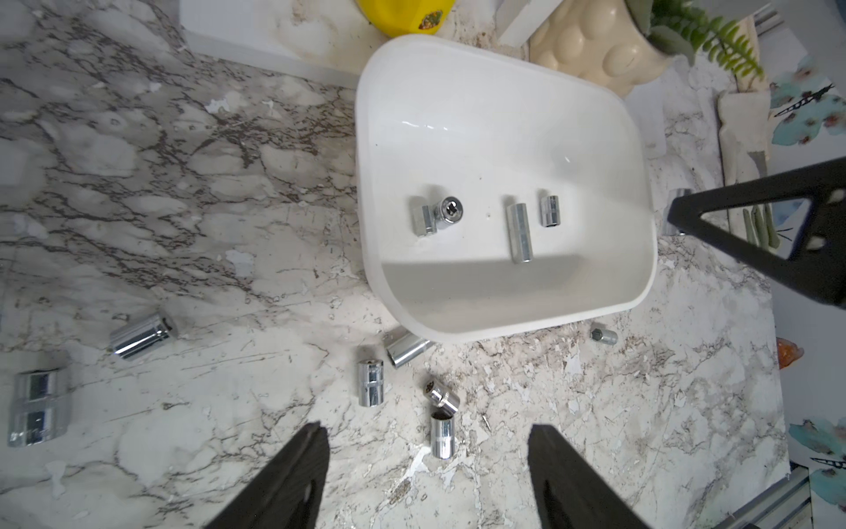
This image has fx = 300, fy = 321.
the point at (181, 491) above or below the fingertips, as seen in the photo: below
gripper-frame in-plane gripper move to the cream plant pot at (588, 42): right 12 cm; up 13 cm
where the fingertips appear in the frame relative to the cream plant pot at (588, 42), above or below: below
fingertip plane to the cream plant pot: 21 cm
